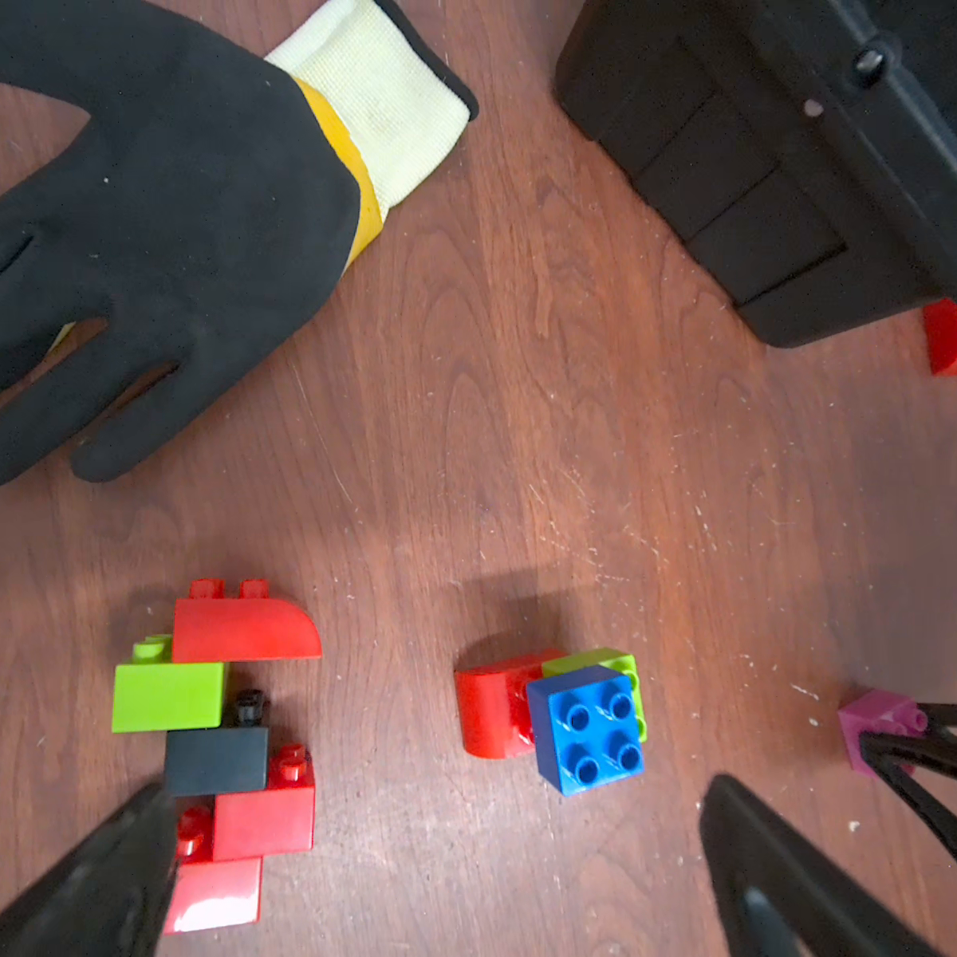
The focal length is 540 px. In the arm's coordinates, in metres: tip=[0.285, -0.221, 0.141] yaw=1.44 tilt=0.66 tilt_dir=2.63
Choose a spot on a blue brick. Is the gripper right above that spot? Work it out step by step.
Blue brick: at (580, 702)
Spot straight below the gripper: (355, 667)
Error right in the image: about 0.068 m
Error up in the image: about -0.004 m
Image right, in the arm's axes = (cos(yaw), sin(yaw)) = (cos(1.44), sin(1.44)) = (0.130, 0.991)
Image up, in the arm's axes = (-sin(yaw), cos(yaw)) = (-0.991, 0.130)
Move = error right * image right + error up * image up = 0.068 * (0.130, 0.991) + (-0.004) * (-0.991, 0.130) = (0.013, 0.067) m
Target = tip + move = (0.285, -0.221) + (0.013, 0.067) = (0.298, -0.154) m
Length of the move = sqrt(0.013^2 + 0.067^2) = 0.068 m
Lined up (within 0.02 m)? 0.068 >= 0.02, so no
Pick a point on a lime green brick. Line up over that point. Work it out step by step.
Lime green brick: at (171, 695)
Spot straight below the gripper: (355, 667)
Error right in the image: about -0.062 m
Error up in the image: about 0.001 m
Image right, in the arm's axes = (cos(yaw), sin(yaw)) = (cos(1.44), sin(1.44)) = (0.130, 0.991)
Image up, in the arm's axes = (-sin(yaw), cos(yaw)) = (-0.991, 0.130)
Move = error right * image right + error up * image up = -0.062 * (0.130, 0.991) + 0.001 * (-0.991, 0.130) = (-0.009, -0.061) m
Target = tip + move = (0.285, -0.221) + (-0.009, -0.061) = (0.276, -0.282) m
Length of the move = sqrt((-0.009)^2 + (-0.061)^2) = 0.062 m
Lined up already (within 0.02 m)? 0.062 >= 0.02, so no
